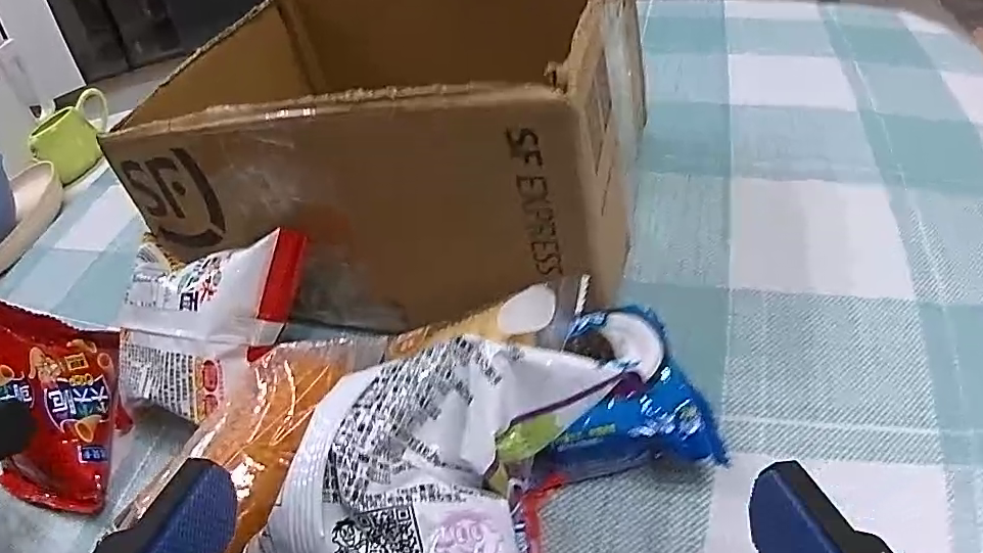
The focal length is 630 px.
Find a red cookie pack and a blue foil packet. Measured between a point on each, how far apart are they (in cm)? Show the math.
Red cookie pack: pixel (57, 367), depth ≈ 22.6 cm
Blue foil packet: pixel (654, 417), depth ≈ 17.9 cm
Difference in the image plane ≈ 23.9 cm
Depth difference = 22.6 - 17.9 = 4.7 cm
Straight-line distance = √(difference in the image plane² + depth difference²) = √(23.9² + 4.7²) = 24.4 cm
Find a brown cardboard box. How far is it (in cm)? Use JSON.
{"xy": [443, 122], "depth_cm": 17.2}
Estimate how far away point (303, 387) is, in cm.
19.1
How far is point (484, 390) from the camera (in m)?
0.134
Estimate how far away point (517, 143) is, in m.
0.170
